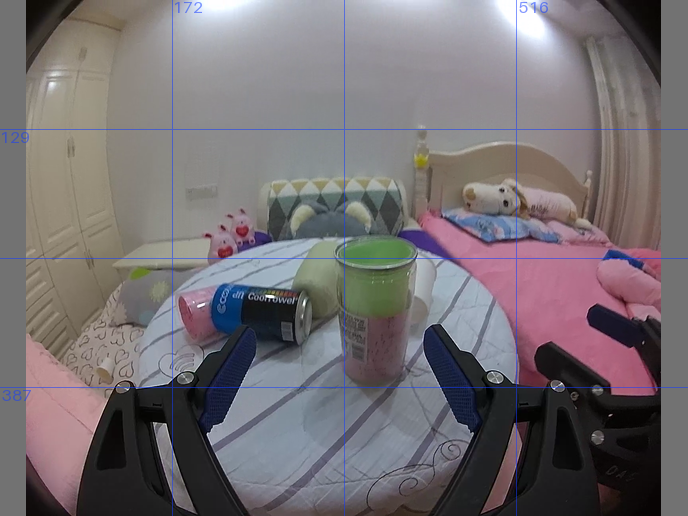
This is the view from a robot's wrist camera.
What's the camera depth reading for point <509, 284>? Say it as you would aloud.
sixty-three centimetres

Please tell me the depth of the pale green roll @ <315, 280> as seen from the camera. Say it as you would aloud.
thirty centimetres

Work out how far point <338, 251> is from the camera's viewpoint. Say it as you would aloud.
twenty centimetres

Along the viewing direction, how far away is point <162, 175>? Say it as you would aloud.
one hundred twenty-three centimetres

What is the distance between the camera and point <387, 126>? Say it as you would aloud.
one hundred fifteen centimetres

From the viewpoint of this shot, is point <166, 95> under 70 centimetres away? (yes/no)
no

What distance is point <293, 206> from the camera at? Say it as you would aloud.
one hundred fourteen centimetres

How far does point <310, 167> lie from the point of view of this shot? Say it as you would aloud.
one hundred twenty-five centimetres

